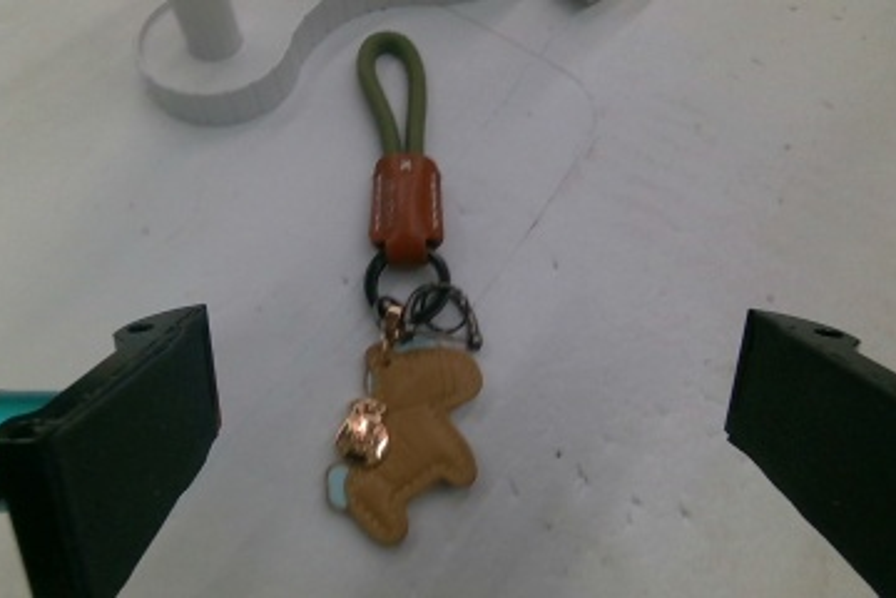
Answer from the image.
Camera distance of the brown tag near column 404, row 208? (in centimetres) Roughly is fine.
18 centimetres

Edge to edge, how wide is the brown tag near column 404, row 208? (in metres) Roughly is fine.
0.02 metres

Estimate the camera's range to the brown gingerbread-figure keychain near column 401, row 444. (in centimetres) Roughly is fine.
15 centimetres

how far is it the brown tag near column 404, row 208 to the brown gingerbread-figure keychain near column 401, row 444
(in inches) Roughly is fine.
3 inches

